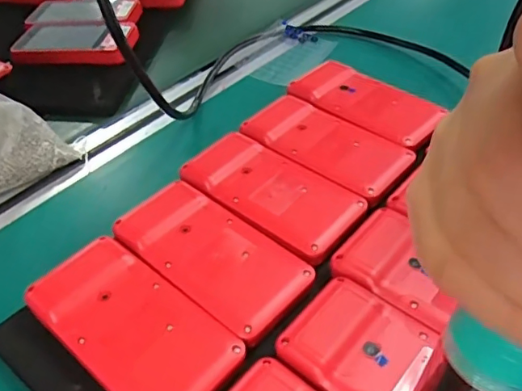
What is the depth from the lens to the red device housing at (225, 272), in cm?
32.7
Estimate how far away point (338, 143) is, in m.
0.385
